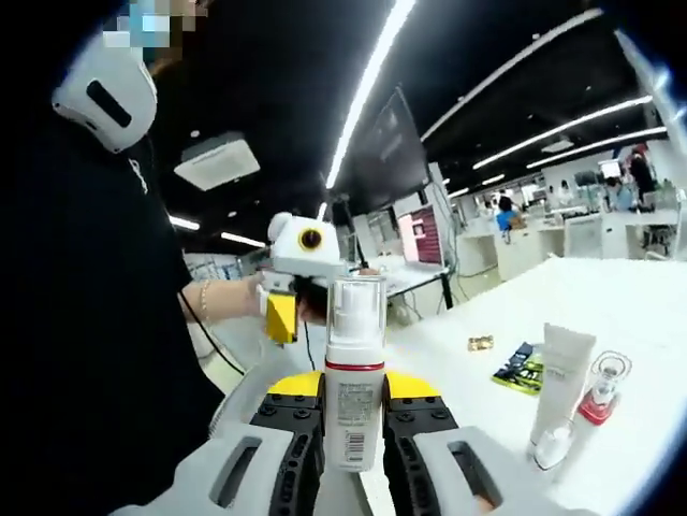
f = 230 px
Operator: From where this photo was taken, how far away is the spot at pixel 196,260? Round it.
Robot: Depth: 4.8 metres.
Operator: How far into the scene is the spot at pixel 224,270, counting from the camera? Round it.
Robot: Looks like 5.1 metres.
Operator: Distance of the spot at pixel 280,80 from the lens? Round it.
Robot: The camera is 1.6 metres from the spot at pixel 280,80.
